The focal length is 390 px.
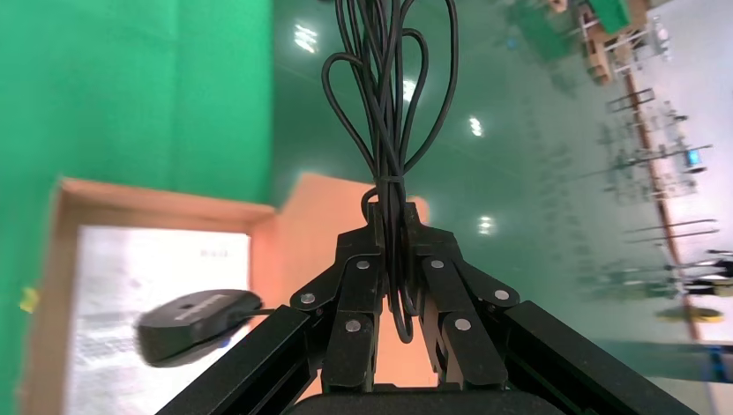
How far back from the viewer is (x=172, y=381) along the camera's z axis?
1.089 feet

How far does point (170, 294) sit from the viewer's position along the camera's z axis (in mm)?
347

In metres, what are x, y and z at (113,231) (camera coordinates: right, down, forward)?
(-0.217, 0.021, 0.329)

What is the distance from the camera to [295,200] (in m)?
0.40

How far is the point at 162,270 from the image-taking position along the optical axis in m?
0.35

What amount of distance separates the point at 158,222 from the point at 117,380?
0.444 ft

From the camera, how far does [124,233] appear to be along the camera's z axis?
334 millimetres

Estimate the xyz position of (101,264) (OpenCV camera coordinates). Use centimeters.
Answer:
(-22.0, 4.8, 31.7)

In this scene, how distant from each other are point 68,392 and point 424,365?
35.7cm

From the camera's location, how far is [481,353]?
0.261 feet

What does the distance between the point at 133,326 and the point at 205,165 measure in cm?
16.6

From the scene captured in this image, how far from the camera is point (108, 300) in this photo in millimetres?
314

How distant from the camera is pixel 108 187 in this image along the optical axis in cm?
30.4

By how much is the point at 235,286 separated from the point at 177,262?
60mm

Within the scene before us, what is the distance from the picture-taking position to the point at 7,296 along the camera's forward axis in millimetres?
274

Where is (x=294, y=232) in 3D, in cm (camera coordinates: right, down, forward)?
(-7.3, 2.5, 38.8)

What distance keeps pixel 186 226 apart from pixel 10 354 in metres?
0.15
